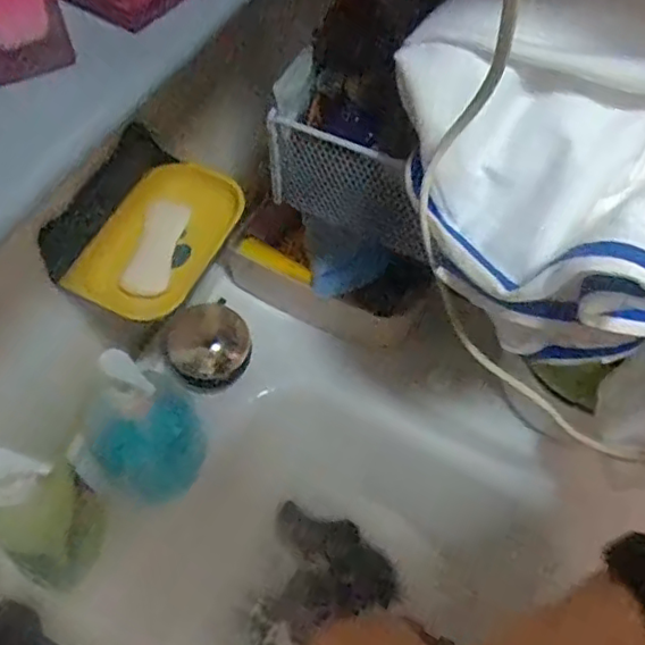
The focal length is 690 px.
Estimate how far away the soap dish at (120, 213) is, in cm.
50.5
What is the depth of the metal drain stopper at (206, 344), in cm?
60.5
